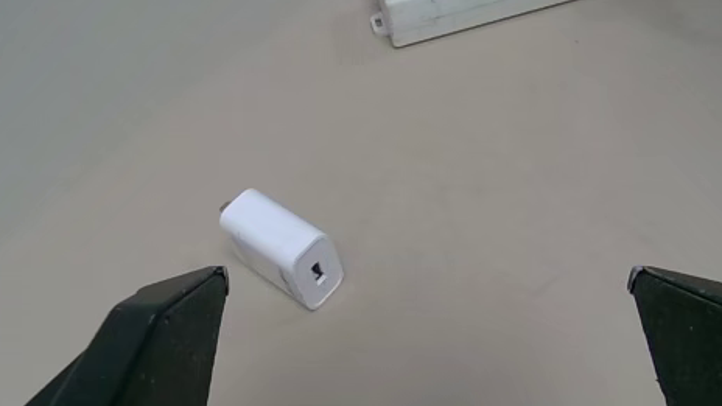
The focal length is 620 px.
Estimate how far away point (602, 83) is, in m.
0.310
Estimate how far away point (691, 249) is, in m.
0.243
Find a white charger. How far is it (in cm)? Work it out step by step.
Pixel: (280, 246)
Opposite edges: (224, 206), (337, 285)
Size in pixels = √((337 − 224)² + (285 − 206)²) = 138 px
Physical size ≈ 5.9 cm
Distance = focal length × physical size ÷ size in pixels = 620 × 5.9 ÷ 138 = 26.5 cm
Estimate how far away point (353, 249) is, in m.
0.281
